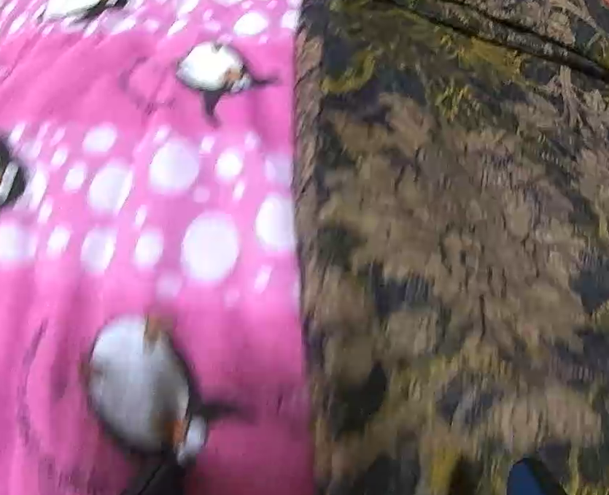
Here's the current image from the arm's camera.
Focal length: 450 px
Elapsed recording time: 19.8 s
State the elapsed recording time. The elapsed recording time is 19.8 seconds.
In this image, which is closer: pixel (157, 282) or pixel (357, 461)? pixel (357, 461)
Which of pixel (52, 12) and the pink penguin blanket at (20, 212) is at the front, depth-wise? pink penguin blanket at (20, 212)
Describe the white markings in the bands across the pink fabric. The bands are filled with white round dots of different sizes.
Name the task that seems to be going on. Possibly handling or spreading a blanket
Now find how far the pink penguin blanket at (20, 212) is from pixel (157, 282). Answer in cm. 6.2
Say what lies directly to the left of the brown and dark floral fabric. A pink fabric with penguins on it lies to the left of the floral fabric.
